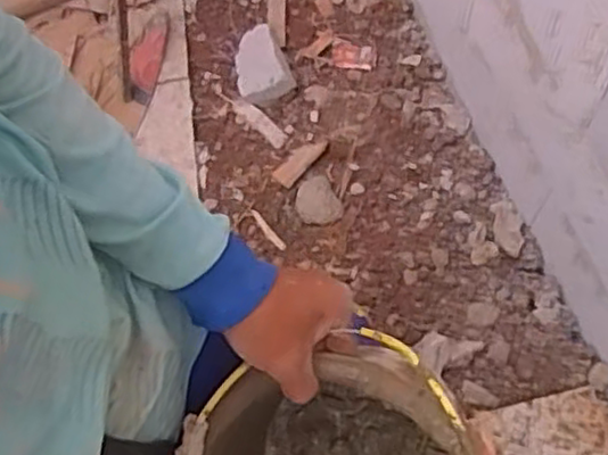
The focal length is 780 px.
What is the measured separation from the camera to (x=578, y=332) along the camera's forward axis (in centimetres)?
132.9

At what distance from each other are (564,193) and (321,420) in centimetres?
70.2

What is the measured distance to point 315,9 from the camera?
5.515 feet

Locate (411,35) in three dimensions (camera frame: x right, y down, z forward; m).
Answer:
(0.227, -0.405, 1.624)

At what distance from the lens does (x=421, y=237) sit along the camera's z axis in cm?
146.0

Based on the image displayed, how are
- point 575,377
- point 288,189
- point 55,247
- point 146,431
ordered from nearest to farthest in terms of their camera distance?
1. point 55,247
2. point 146,431
3. point 575,377
4. point 288,189

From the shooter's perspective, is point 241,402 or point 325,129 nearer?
point 241,402

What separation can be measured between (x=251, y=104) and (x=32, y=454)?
4.085 feet

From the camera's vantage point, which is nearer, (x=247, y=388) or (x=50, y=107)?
(x=50, y=107)

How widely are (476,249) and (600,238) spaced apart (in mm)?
299

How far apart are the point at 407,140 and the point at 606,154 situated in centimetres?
51.6

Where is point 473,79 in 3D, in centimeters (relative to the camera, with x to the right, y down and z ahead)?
(32.9, -28.9, 149.7)

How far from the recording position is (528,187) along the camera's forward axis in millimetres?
1373

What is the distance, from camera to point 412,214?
148.1 centimetres

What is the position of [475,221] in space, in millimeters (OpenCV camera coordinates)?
(322, -12, 1456)

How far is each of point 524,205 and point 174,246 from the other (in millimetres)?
1051

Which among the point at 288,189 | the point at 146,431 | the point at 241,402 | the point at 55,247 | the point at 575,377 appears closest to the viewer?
the point at 55,247

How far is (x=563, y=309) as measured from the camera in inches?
53.16

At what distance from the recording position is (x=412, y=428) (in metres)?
0.701

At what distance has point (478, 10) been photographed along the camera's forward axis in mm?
1365

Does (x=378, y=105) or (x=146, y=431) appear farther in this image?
(x=378, y=105)

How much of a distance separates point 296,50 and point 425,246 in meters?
0.518

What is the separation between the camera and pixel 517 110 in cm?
133.1
